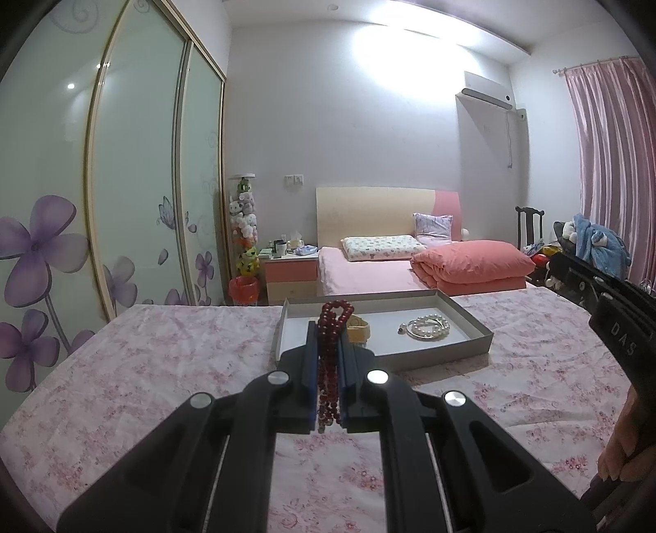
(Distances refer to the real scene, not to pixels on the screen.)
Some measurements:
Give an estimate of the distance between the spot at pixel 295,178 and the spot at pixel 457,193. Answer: roughly 1.70m
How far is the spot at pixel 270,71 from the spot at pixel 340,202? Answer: roughly 1.59m
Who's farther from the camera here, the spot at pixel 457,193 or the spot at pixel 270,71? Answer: the spot at pixel 457,193
